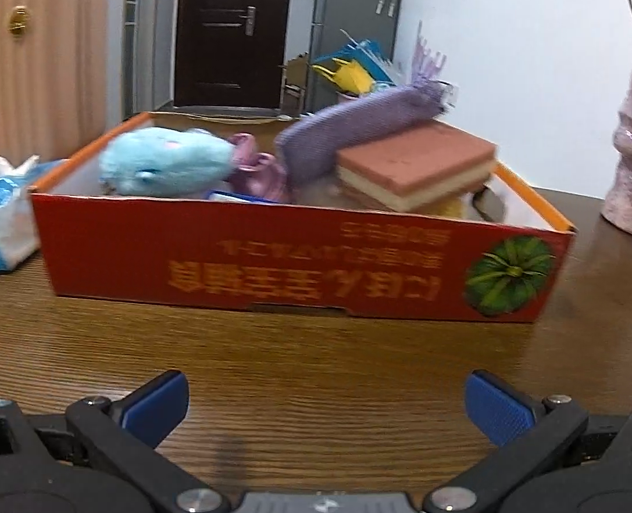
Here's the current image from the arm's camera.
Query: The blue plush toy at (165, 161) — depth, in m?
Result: 0.237 metres
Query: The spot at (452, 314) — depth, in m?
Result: 0.255 metres
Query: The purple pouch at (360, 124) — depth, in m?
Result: 0.297 metres
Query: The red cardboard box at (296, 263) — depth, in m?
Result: 0.231 metres
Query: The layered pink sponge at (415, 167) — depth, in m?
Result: 0.270 metres
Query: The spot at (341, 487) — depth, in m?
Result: 0.155 metres
